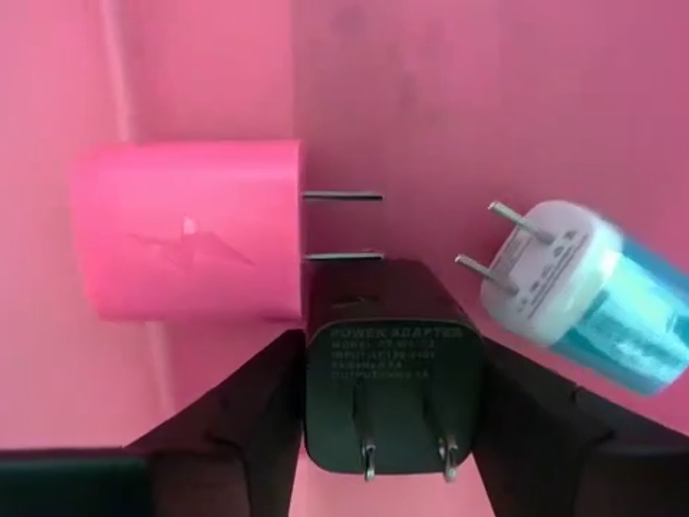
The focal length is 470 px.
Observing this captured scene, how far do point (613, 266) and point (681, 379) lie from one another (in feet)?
0.23

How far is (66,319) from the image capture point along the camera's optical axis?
0.12 metres

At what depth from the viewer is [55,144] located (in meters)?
0.11

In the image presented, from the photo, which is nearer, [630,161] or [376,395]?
[376,395]

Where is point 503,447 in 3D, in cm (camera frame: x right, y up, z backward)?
(2.7, -3.3, -8.1)

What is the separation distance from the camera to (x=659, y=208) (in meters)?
0.12

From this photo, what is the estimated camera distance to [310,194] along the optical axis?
0.11 meters

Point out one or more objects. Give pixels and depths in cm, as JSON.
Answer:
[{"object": "white-and-blue plug adapter", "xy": [600, 293], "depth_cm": 8.9}, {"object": "black power adapter", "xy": [392, 365], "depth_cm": 8.3}, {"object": "pink plug adapter", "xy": [188, 229], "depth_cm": 7.9}]

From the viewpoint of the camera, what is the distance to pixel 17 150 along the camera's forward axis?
107 mm

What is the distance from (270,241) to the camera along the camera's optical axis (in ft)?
0.26

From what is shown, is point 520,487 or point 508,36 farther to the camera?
point 508,36

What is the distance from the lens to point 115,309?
0.08 metres

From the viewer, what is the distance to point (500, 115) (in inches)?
4.28

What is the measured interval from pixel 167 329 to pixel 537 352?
99 mm

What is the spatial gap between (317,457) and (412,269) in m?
0.05

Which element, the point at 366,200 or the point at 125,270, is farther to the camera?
the point at 366,200

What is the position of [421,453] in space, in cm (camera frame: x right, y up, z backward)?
(1.5, -3.7, -8.8)

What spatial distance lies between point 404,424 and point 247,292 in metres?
0.04
